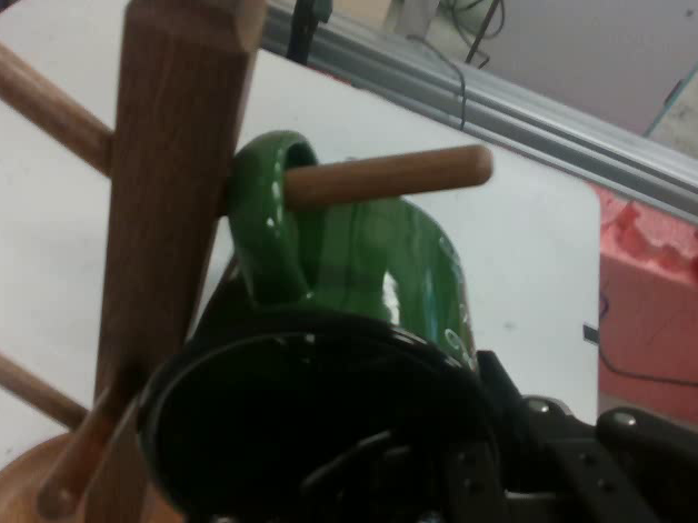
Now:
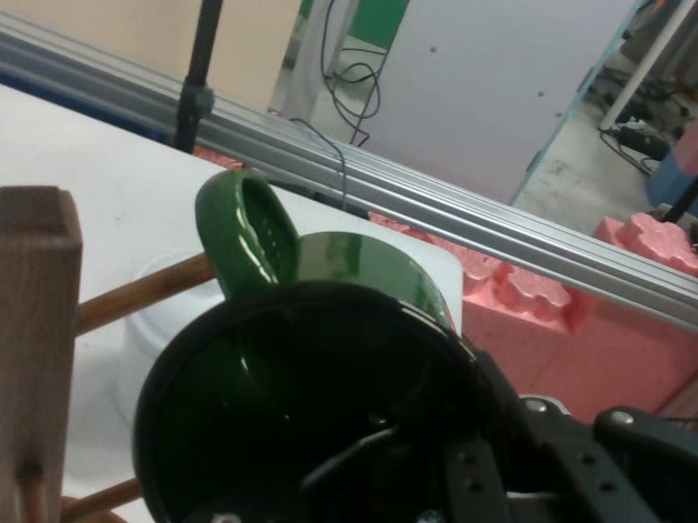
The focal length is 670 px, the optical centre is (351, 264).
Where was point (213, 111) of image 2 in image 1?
[327, 25]
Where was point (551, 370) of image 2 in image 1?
[674, 326]
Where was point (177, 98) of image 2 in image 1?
[290, 10]
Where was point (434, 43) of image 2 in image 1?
out of view
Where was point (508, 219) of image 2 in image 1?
[645, 153]
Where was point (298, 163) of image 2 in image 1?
[413, 85]
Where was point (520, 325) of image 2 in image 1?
[644, 276]
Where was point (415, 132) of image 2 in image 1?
[540, 56]
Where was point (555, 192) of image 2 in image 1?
[676, 139]
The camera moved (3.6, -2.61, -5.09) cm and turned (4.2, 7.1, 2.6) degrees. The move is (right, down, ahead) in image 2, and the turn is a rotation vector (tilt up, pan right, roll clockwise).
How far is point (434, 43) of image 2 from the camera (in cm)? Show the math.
Same point in image 1: out of view, so can't triangulate
Depth ~ 103.2 cm
